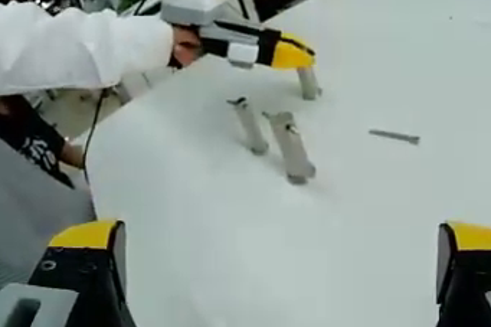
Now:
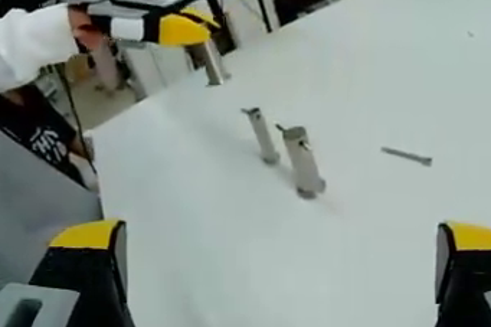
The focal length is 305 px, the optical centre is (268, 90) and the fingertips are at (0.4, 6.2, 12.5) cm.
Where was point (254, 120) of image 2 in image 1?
[240, 110]
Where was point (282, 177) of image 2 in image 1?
[272, 165]
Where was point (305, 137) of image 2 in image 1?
[292, 121]
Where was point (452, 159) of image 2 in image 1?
[440, 138]
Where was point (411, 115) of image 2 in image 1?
[396, 98]
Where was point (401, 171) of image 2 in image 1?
[390, 153]
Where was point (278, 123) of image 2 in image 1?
[264, 110]
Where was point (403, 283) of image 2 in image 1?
[400, 264]
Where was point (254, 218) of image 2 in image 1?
[246, 206]
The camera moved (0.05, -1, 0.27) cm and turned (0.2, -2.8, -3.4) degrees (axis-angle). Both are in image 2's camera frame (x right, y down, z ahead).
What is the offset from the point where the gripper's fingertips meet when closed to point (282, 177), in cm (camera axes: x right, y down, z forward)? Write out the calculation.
In image 1: (272, 165)
Lens distortion: too large to triangulate
Estimated depth ~ 29.1 cm
Right of the camera ~ 1.4 cm
Down from the camera ~ 8.6 cm
Offset = (right, down, depth) - fingertips = (1.4, 8.6, 29.1) - (0.4, 6.2, 12.5) = (1.0, 2.4, 16.6) cm
Between the fingers? no
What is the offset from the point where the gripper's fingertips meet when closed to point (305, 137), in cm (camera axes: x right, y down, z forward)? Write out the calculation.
In image 1: (292, 121)
Lens distortion: small
Without the rotation = (292, 121) rotated by (-0.2, 2.8, 3.4) degrees = (305, 124)
Parallax in y = 124 - 137 = -13 px
Pixels from centre = 124 - 90 = 34 px
Depth = (focal length * move down - pixels from centre * move ahead) / parallax = (305 * (-1) - 34 * 0.27) / (-13) = (-305 - 9.18) / (-13) = -314.18 / (-13) = 24.2 cm
Right of the camera = (x - centre x) * depth / focal length = (305 - 268) * 24.2 / 305 = 2.9 cm
Down from the camera = (y - centre y) * depth / focal length = (137 - 90) * 24.2 / 305 = 3.7 cm
Offset = (right, down, depth) - fingertips = (2.9, 3.7, 24.2) - (0.4, 6.2, 12.5) = (2.5, -2.5, 11.7) cm
Between the fingers? no
